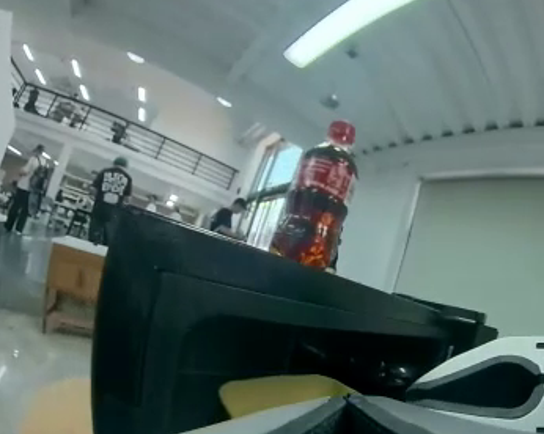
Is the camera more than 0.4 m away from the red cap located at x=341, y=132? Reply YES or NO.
NO

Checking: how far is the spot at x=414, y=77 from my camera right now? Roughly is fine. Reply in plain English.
The camera sees the spot at x=414, y=77 at a depth of 1.7 m.

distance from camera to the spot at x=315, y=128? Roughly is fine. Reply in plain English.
The spot at x=315, y=128 lies at roughly 3.0 m from the camera.

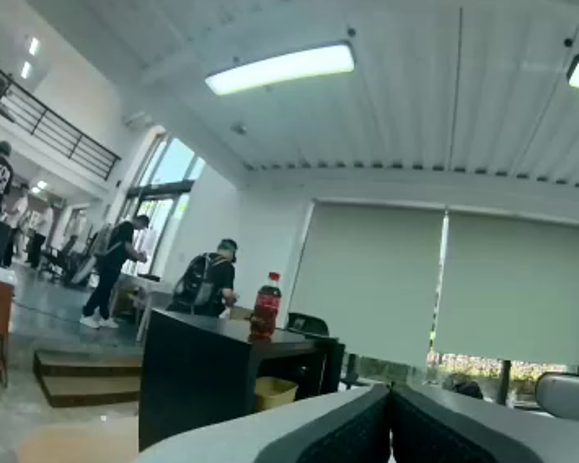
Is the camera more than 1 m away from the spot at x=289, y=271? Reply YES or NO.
YES

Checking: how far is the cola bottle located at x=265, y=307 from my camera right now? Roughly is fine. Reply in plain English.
The camera sees the cola bottle located at x=265, y=307 at a depth of 0.6 m.

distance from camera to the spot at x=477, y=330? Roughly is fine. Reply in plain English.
The spot at x=477, y=330 lies at roughly 1.8 m from the camera.

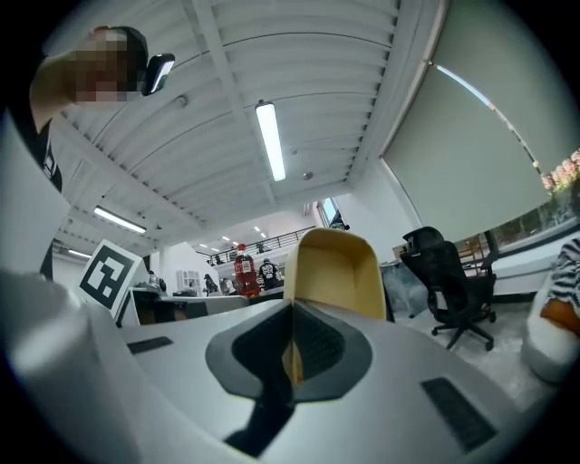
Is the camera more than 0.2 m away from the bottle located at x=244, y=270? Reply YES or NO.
YES

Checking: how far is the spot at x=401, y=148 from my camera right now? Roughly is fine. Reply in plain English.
The camera sees the spot at x=401, y=148 at a depth of 1.5 m.

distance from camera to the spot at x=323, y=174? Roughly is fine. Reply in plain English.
The spot at x=323, y=174 lies at roughly 2.7 m from the camera.

